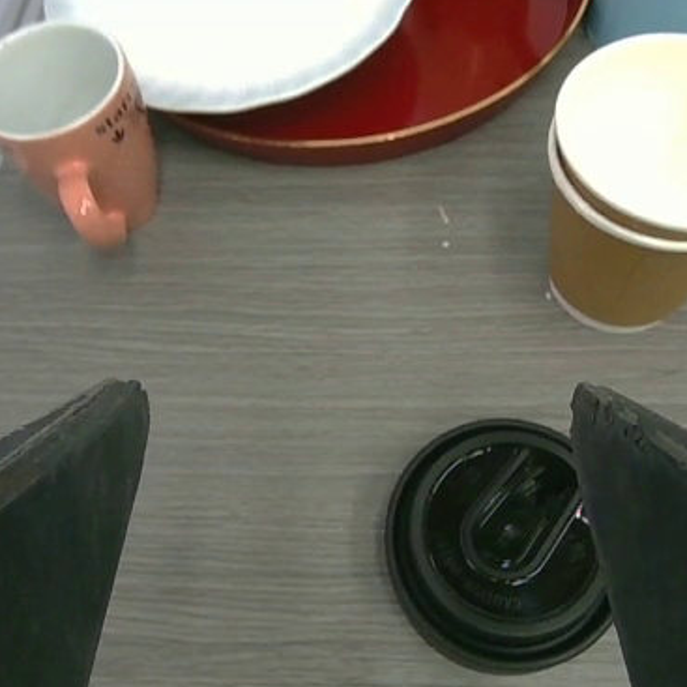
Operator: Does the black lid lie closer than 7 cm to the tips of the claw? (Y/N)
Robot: N.
